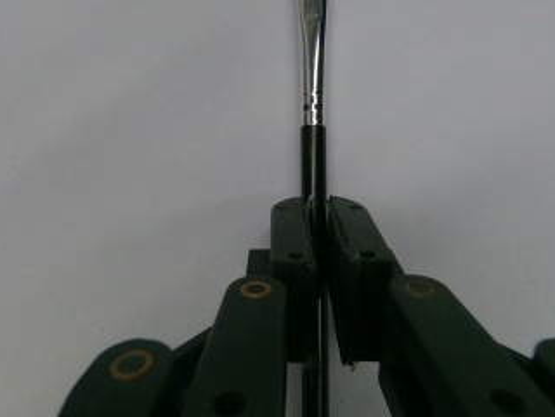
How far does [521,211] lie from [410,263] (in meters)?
0.04

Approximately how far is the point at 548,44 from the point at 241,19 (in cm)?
9.6

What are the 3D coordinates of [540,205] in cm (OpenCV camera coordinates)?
(7.8, -0.1, 11.0)

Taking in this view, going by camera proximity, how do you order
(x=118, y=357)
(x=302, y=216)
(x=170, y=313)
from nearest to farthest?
(x=118, y=357)
(x=302, y=216)
(x=170, y=313)

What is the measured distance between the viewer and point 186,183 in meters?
0.11

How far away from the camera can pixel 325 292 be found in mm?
93

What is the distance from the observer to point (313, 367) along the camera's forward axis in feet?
0.30

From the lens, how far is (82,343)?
0.363 feet

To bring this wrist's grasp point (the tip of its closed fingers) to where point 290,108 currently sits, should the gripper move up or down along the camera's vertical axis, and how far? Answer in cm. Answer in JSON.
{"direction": "up", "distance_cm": 3.7}

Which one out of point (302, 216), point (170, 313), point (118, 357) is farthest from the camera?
point (170, 313)

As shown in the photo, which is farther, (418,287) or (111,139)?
(111,139)

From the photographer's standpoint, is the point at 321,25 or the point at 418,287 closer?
the point at 418,287

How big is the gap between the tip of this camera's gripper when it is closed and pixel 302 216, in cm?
2.4

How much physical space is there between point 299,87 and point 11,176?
9.4 cm

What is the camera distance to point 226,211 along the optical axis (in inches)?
4.46

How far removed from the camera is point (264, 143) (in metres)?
0.12

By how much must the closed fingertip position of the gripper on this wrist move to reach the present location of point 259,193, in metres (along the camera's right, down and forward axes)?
(-0.016, -0.011, 0.001)

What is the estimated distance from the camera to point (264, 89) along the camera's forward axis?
4.58 inches

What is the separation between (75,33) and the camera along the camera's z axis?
0.12 m

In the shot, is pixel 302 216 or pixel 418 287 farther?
pixel 302 216

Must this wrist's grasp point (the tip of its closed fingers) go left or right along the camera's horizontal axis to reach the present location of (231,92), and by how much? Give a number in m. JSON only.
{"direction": "left", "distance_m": 0.025}

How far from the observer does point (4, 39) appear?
0.397 ft

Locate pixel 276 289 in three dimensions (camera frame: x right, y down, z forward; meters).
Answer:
(0.000, 0.014, 0.066)

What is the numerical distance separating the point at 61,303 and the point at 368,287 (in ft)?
0.30

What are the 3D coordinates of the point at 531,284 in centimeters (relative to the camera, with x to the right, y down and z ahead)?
(7.4, 2.2, 10.8)

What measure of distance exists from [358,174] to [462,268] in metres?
0.04

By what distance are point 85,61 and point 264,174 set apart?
0.07 metres
